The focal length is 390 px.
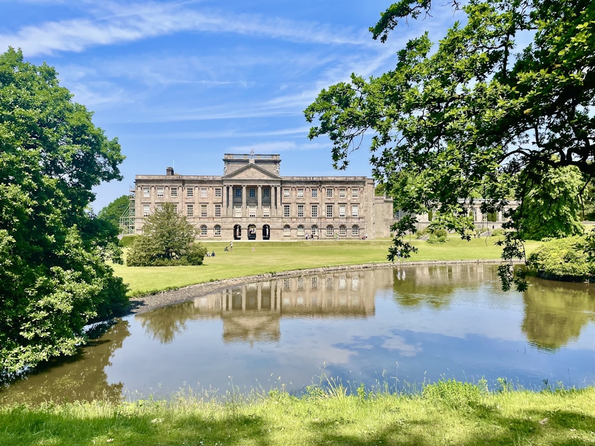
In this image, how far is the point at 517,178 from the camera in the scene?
9.45 meters

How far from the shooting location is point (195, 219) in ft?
255

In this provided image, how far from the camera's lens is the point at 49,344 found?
12.5 m

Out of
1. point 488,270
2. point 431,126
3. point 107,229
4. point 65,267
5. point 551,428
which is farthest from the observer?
point 488,270

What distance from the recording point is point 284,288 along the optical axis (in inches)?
1131

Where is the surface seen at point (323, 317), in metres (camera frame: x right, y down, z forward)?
(1.38, 4.93, 20.03)

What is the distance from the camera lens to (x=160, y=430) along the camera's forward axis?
653cm

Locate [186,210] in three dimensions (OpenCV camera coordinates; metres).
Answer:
(-22.68, -2.49, 78.81)

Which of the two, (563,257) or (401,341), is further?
(563,257)

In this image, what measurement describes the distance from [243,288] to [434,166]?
75.9 feet

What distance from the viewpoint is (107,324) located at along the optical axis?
18656mm

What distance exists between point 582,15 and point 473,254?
164 feet

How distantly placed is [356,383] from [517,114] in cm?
845

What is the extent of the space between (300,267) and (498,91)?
1221 inches

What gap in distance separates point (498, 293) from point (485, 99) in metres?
21.8

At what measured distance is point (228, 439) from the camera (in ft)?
19.9

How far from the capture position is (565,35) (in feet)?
18.8

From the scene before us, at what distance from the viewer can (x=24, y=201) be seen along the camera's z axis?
12211mm

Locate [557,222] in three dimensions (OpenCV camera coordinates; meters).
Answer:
(22.54, -0.03, 33.47)

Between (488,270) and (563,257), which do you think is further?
(488,270)

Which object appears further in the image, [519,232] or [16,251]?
[16,251]

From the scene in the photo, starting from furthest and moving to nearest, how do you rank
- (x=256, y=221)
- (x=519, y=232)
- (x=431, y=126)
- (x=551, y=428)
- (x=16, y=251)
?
(x=256, y=221)
(x=16, y=251)
(x=519, y=232)
(x=431, y=126)
(x=551, y=428)

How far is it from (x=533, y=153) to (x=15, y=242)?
14352 millimetres
